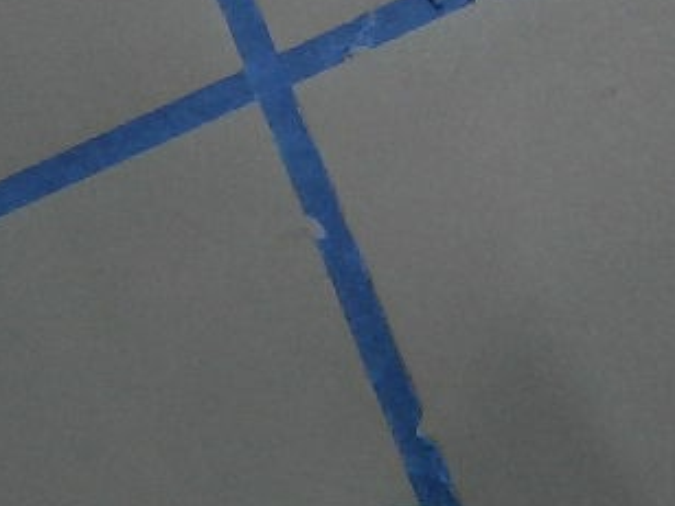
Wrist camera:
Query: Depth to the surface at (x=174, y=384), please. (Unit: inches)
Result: about 10.4 inches
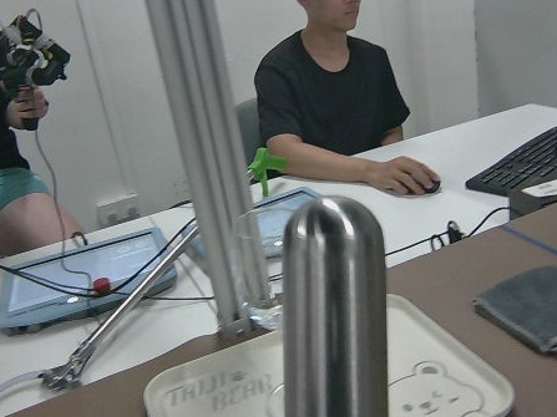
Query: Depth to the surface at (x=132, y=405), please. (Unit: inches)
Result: about 23.8 inches
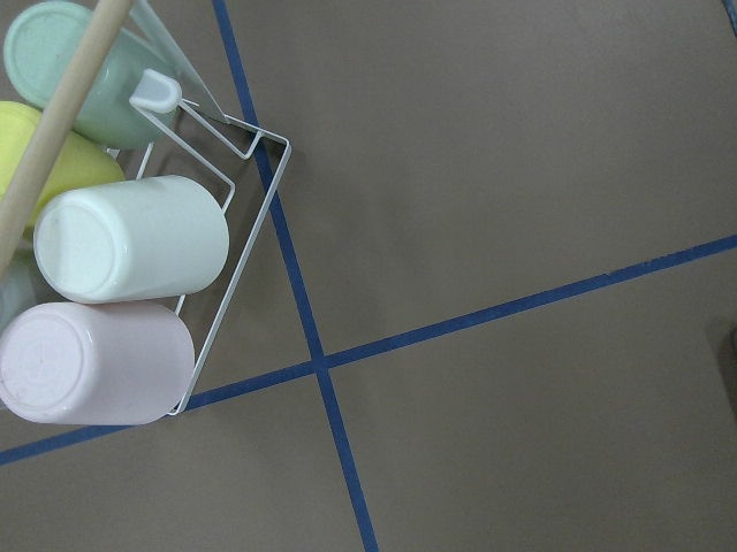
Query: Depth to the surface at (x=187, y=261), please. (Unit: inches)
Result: about 12.1 inches
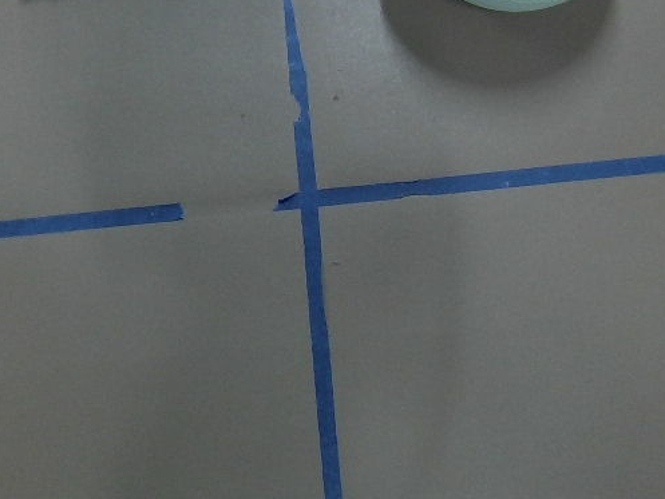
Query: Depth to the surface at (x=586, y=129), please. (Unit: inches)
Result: about 13.6 inches
